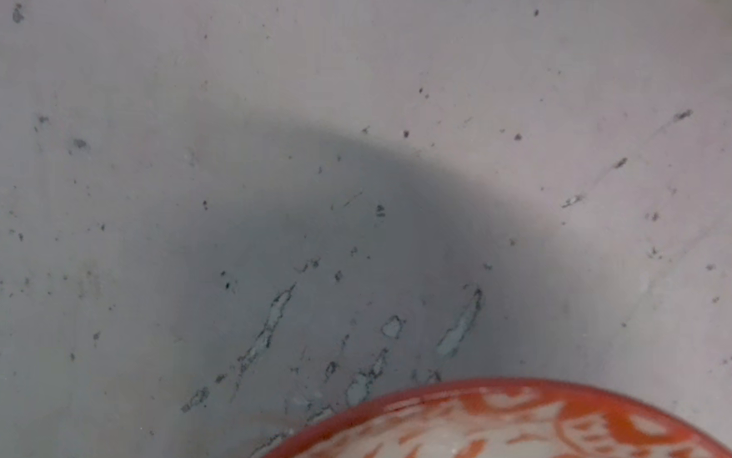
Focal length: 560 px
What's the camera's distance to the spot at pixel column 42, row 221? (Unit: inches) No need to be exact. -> 4
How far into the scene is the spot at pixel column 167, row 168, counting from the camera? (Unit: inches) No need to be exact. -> 5
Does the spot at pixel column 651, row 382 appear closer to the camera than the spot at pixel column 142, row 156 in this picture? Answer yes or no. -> no
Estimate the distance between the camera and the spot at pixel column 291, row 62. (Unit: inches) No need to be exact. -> 5
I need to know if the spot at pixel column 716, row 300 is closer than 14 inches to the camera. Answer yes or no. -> yes
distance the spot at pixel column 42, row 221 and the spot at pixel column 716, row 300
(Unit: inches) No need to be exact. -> 6
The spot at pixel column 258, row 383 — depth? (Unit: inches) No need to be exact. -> 5
